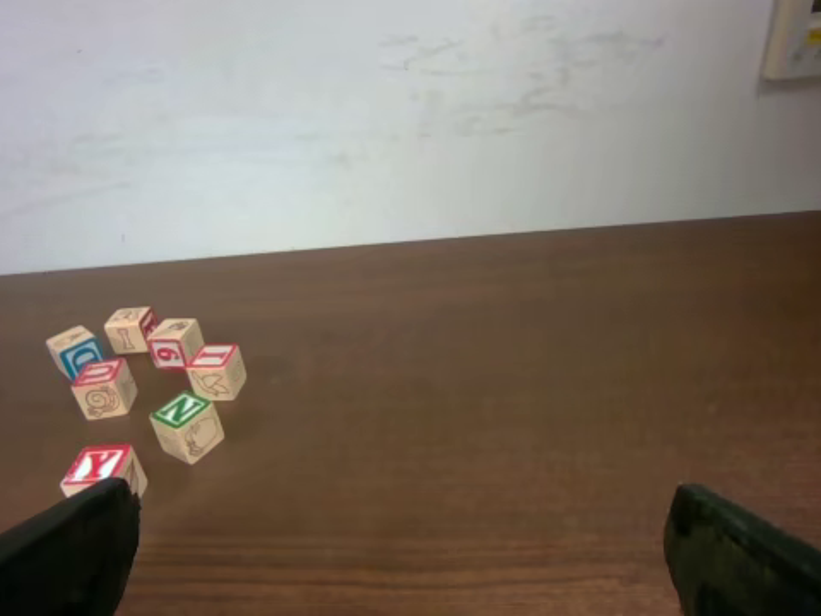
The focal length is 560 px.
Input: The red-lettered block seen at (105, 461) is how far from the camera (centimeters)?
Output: The camera is 31.8 centimeters from the red-lettered block seen at (105, 461).
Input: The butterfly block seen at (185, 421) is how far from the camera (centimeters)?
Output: The camera is 34.3 centimeters from the butterfly block seen at (185, 421).
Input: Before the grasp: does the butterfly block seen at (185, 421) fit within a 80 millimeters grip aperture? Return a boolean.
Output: True
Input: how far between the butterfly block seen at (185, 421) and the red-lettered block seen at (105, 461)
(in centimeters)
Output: Around 4.8 centimeters, point to point.
